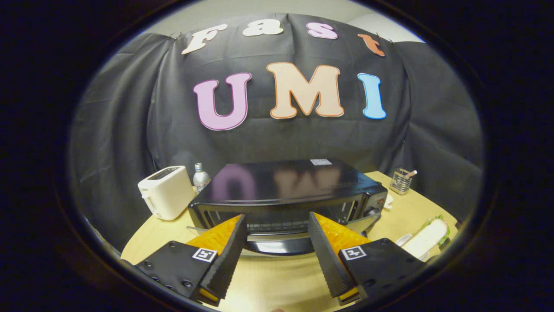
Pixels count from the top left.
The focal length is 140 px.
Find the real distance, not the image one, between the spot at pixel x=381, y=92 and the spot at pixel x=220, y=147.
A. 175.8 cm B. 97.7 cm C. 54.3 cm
B
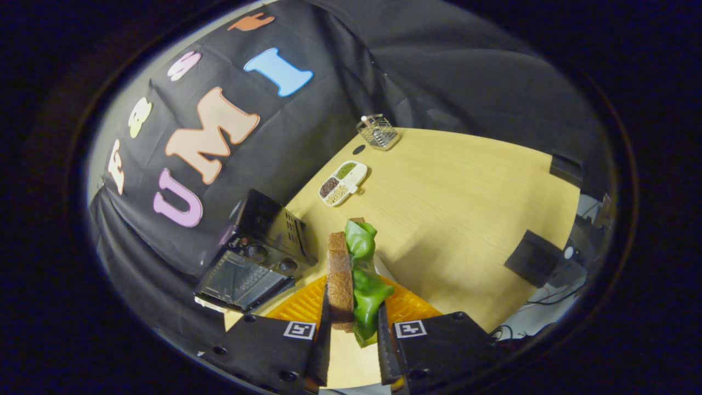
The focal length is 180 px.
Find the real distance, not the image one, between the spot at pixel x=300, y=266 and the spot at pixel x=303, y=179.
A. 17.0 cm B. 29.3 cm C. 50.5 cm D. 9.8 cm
C
